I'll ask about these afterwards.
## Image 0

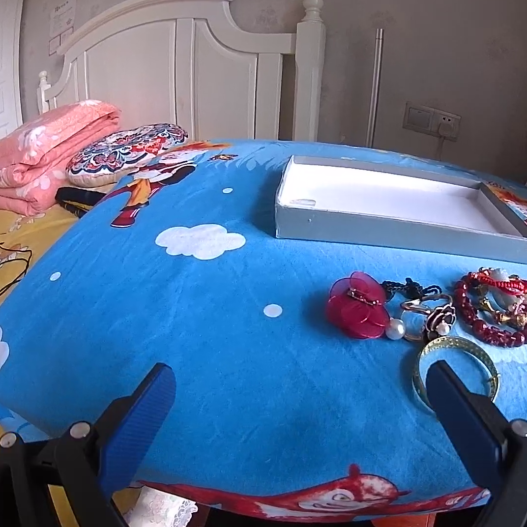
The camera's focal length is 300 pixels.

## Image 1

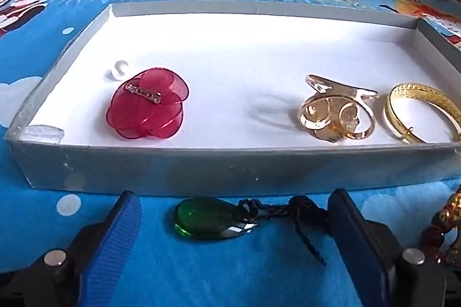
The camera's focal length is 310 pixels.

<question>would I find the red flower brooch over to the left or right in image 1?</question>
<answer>left</answer>
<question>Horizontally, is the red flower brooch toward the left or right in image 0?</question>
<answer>right</answer>
